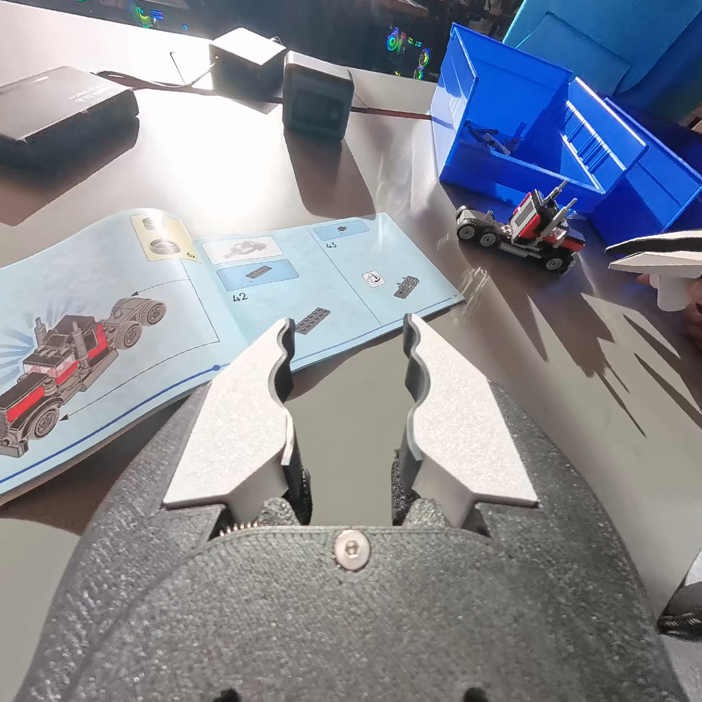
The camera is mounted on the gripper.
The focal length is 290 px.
**More than 0.2 meters between the camera and pixel (606,222)? (Y/N)**
Y.

**More than 0.3 meters between the camera and pixel (435,110)? (Y/N)**
Y.

**More than 0.2 meters between the camera and pixel (246,42)? (Y/N)**
Y.

**More than 0.2 meters between the camera and pixel (560,134)? (Y/N)**
Y.

**More than 0.1 meters between the camera and pixel (513,474)? (Y/N)**
N.

**More than 0.22 meters between the camera and pixel (613,18)? (Y/N)**
Y.

